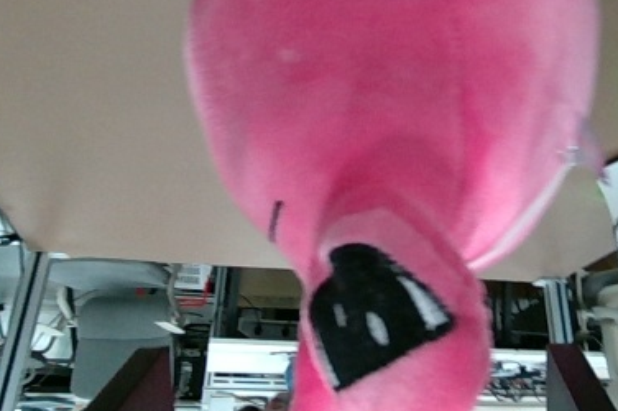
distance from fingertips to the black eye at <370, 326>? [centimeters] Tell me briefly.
Estimated at 0.8 cm.
